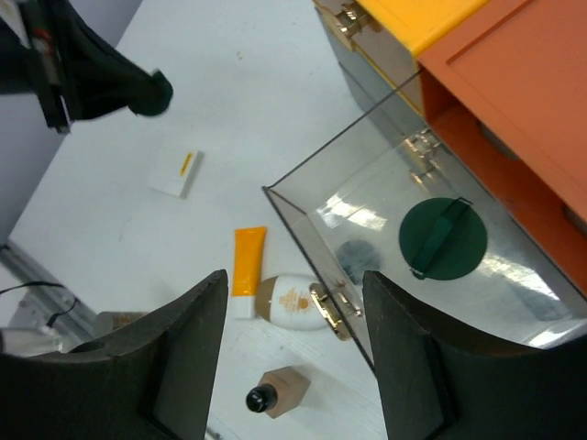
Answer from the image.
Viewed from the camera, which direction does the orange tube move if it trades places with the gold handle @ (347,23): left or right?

Right

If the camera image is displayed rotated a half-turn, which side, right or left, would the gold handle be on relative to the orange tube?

Left

